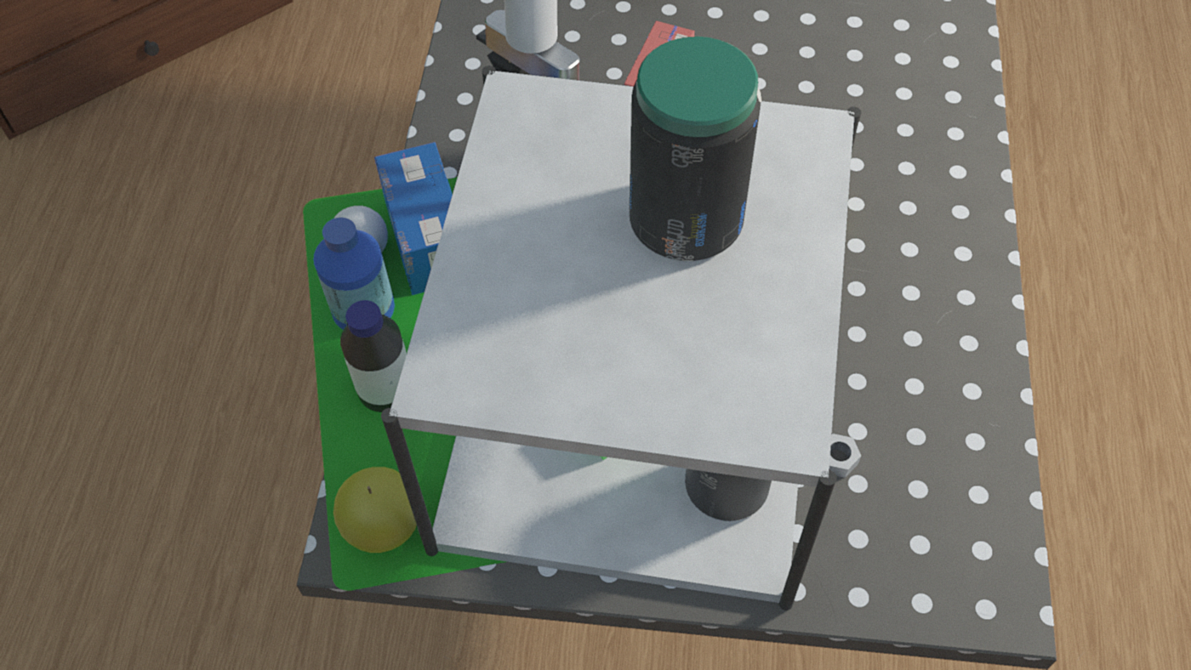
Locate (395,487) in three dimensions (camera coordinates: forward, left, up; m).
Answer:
(1.040, 0.168, -0.128)

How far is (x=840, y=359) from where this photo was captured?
1.175 meters

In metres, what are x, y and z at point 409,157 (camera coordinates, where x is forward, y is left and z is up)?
(1.222, 0.183, 0.175)

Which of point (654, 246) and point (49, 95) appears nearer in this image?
point (654, 246)

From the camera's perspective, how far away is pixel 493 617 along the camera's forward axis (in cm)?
182.1

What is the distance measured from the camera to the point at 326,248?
1.118 metres

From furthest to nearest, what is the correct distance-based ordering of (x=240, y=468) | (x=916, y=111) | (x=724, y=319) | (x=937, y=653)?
(x=240, y=468), (x=916, y=111), (x=937, y=653), (x=724, y=319)

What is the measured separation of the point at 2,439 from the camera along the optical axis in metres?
1.989

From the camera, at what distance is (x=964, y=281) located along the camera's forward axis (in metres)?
1.221

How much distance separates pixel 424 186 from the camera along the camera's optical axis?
120.3cm

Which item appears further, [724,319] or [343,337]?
[343,337]

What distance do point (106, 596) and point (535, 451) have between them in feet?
3.409

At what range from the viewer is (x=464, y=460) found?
1103 mm

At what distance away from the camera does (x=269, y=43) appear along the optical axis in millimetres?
2456

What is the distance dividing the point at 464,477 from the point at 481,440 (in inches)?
1.52

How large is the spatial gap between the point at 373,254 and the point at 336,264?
3.6cm

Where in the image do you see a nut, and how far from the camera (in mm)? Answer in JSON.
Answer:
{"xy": [850, 451], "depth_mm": 1109}

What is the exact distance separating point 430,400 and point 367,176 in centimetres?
146.7
